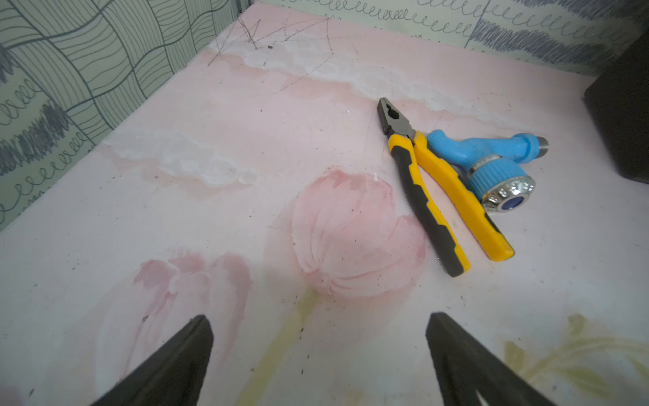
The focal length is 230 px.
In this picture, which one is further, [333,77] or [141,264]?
[333,77]

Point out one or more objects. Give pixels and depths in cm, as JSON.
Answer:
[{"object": "pliers", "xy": [464, 202], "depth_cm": 18.5}]

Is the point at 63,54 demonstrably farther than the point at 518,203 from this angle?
Yes

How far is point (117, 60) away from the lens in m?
0.243

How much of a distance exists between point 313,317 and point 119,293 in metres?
0.128

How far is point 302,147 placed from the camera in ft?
0.733

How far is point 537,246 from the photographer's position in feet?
0.594

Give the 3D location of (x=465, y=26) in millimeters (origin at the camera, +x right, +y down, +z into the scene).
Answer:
(219, -243, 344)

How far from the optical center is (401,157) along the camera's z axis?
20.7cm

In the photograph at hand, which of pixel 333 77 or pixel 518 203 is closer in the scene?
pixel 518 203

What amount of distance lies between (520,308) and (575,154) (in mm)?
192

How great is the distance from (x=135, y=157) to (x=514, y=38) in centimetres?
51.2

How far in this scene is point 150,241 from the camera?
6.62 inches

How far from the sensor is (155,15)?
26.7 cm

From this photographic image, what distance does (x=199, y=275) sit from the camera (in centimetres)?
15.8

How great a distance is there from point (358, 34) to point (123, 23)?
300 mm

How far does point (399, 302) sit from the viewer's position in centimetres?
15.5

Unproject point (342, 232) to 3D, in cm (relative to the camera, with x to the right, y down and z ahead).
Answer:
(1.7, 2.5, 17.9)
